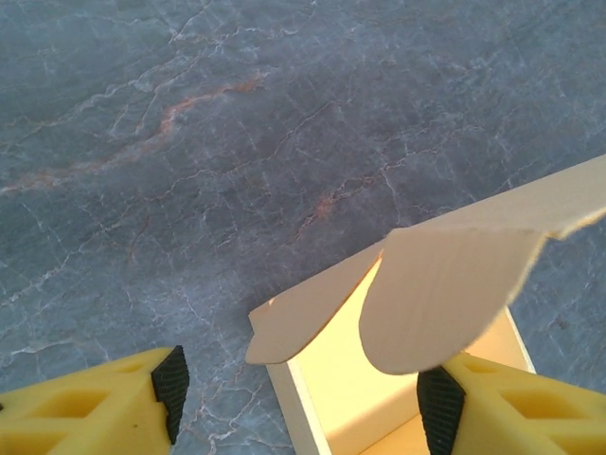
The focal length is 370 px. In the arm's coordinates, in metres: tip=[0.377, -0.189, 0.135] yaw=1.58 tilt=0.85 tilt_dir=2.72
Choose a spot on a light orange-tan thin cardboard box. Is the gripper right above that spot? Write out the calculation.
Light orange-tan thin cardboard box: pixel (344, 341)
Going straight down, the gripper lands at: (208, 356)
Offset right in the image ≈ 0.083 m
Offset up in the image ≈ 0.007 m
Image right, in the arm's axes = (cos(yaw), sin(yaw)) = (cos(1.58), sin(1.58)) = (-0.009, 1.000)
Image up, in the arm's axes = (-sin(yaw), cos(yaw)) = (-1.000, -0.009)
Move = offset right × image right + offset up × image up = 0.083 × (-0.009, 1.000) + 0.007 × (-1.000, -0.009) = (-0.008, 0.083) m
Goal = tip + move = (0.377, -0.189) + (-0.008, 0.083) = (0.369, -0.106) m
Distance to move = √((-0.008)² + 0.083²) = 0.083 m
Lined up (within 0.02 m)? 0.083 ≥ 0.02, so no
